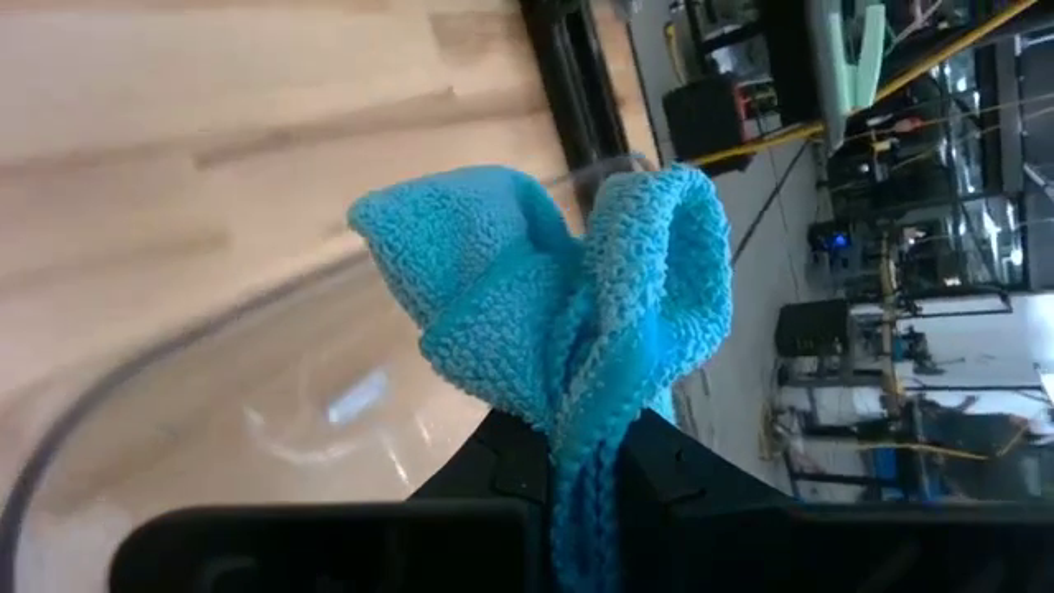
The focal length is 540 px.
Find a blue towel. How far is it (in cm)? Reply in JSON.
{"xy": [575, 432], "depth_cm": 7.8}
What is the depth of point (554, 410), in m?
0.083
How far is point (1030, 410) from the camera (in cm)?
356.8
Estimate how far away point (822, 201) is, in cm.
507.8
